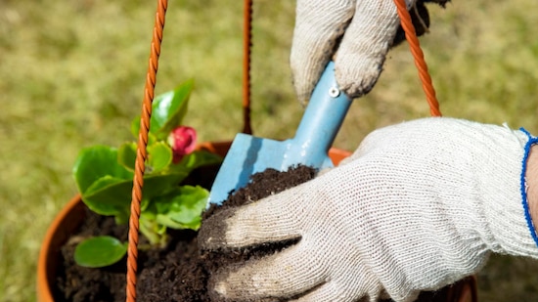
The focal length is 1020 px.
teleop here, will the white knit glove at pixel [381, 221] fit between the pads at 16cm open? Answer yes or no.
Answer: Yes
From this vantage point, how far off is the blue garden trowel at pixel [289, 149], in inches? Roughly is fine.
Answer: About 26in
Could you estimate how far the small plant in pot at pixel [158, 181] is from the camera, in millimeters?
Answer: About 632mm
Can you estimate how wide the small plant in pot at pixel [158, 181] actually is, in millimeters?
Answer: About 86mm
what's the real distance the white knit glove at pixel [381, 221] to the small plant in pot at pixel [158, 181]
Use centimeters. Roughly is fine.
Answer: About 16cm
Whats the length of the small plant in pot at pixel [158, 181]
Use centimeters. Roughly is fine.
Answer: About 14cm
